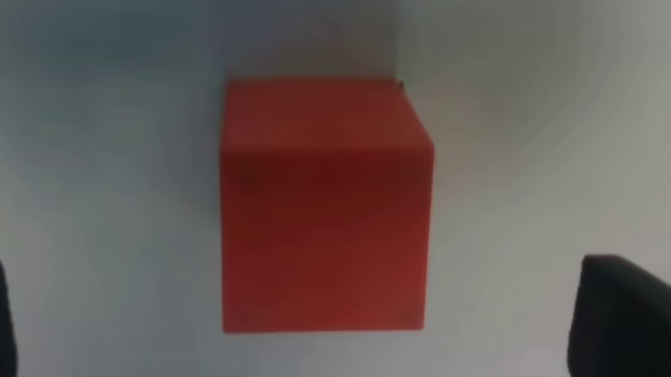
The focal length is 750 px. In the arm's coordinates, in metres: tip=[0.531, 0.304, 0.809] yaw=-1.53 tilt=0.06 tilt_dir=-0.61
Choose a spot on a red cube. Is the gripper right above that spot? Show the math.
Red cube: at (325, 207)
Going straight down, the gripper lands at: (294, 205)
Gap right in the image ≈ 0.007 m
Gap up in the image ≈ -0.001 m
Image right, in the arm's axes = (cos(yaw), sin(yaw)) = (cos(-1.53), sin(-1.53)) = (0.041, -0.999)
Image up, in the arm's axes = (-sin(yaw), cos(yaw)) = (0.999, 0.041)
Move = gap right · image right + gap up · image up = 0.007 · (0.041, -0.999) + (-0.001) · (0.999, 0.041) = (-0.001, -0.007) m
Target = tip + move = (0.531, 0.304) + (-0.001, -0.007) = (0.530, 0.297) m
Distance to move = √((-0.001)² + (-0.007)²) = 0.007 m
Lined up (within 0.02 m)? 0.007 < 0.02, so yes
